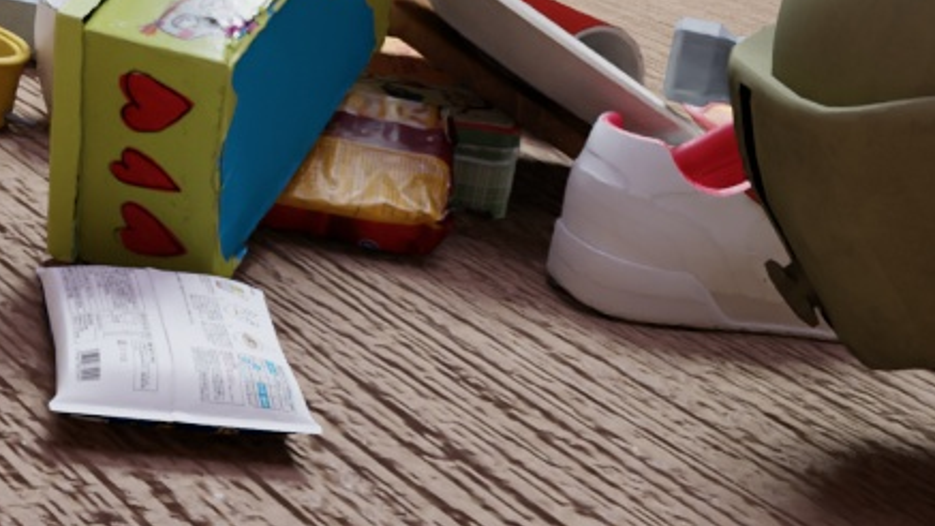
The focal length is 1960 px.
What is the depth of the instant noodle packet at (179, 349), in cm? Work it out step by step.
Edge pixels: (50, 403), (320, 427)
Physical size: about 9.5 cm
Size in the image = sqrt((320 - 50)^2 + (427 - 403)^2) = 271 px
Distance from the camera = focal length * physical size / size in the image = 1960 * 9.5 / 271 = 68.7 cm
